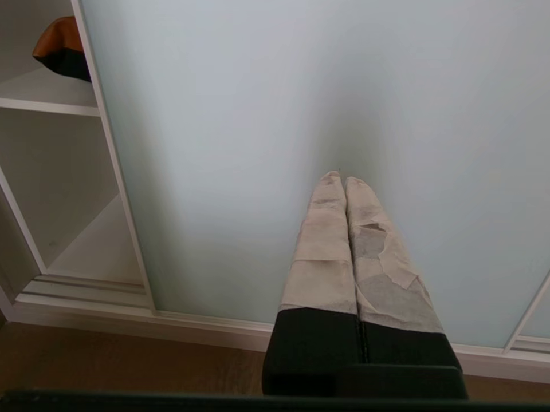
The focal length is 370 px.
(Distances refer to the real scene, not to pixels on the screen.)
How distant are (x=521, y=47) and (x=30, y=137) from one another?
1.01 metres

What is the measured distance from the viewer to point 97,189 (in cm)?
119.1

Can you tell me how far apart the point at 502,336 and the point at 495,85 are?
58.5 cm

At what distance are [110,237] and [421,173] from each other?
2.980 ft

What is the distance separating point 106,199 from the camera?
1.24 meters

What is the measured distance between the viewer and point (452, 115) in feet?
1.76

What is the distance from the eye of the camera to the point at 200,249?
30.66 inches

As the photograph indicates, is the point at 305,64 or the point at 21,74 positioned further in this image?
the point at 21,74

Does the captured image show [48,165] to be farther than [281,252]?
Yes

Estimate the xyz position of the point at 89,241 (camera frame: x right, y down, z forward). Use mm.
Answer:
(-532, 103, 1121)

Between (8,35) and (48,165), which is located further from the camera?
(48,165)

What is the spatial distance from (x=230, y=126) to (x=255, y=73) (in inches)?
3.84

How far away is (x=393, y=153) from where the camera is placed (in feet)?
1.92

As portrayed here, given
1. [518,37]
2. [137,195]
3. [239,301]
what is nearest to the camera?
[518,37]

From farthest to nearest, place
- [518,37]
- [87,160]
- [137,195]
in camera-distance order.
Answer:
1. [87,160]
2. [137,195]
3. [518,37]

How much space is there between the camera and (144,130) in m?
0.64

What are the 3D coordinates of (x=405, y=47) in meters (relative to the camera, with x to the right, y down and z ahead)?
(0.181, -0.220, 0.497)

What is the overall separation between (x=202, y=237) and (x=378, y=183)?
0.36 metres

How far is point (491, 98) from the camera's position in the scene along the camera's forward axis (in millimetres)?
513

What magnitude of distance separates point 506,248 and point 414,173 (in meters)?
0.25

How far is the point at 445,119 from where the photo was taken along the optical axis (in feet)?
1.77

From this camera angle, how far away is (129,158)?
0.68 metres

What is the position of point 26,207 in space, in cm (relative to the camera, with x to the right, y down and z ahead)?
(-59.3, 0.4, 93.9)
